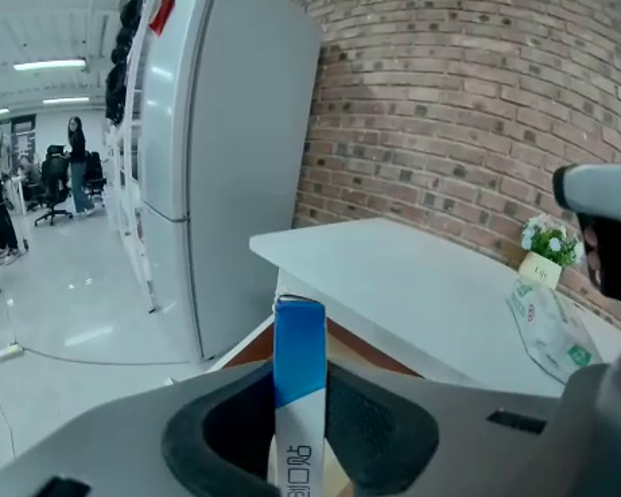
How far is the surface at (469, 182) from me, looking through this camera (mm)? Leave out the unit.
554
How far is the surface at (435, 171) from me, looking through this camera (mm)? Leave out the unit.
611
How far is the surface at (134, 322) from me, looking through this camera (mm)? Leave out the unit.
829
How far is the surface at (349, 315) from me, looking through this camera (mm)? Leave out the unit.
293
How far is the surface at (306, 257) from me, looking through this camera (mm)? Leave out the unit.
291
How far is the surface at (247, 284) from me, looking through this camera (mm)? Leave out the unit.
824
